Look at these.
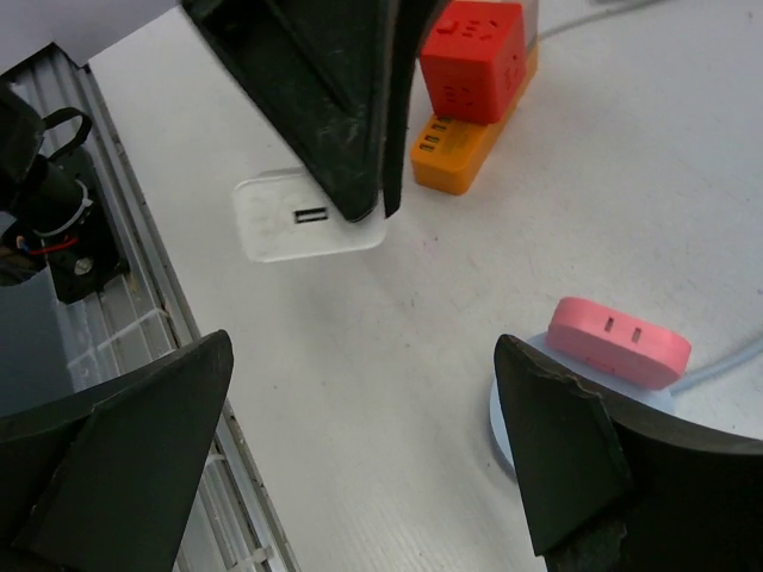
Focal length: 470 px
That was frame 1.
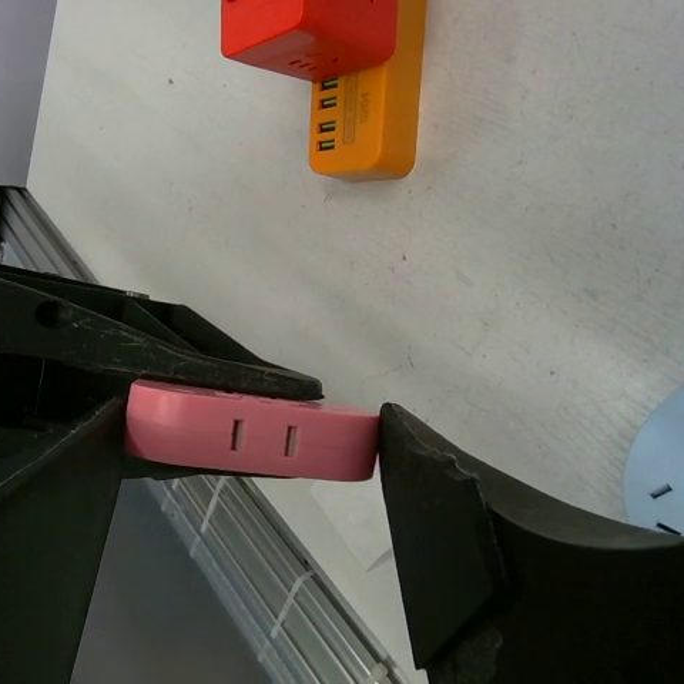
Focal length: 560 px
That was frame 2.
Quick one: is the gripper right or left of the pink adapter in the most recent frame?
right
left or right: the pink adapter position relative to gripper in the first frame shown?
right
